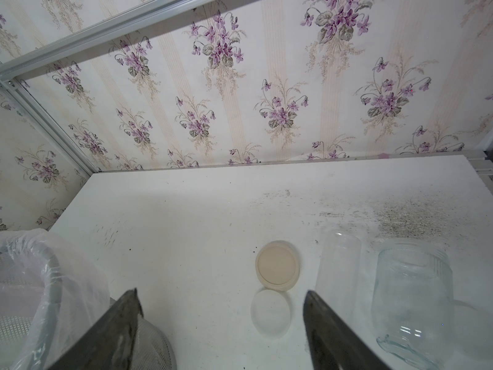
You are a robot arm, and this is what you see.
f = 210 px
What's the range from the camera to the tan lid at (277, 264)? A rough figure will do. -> around 40 centimetres
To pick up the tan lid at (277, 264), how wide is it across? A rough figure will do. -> around 8 centimetres
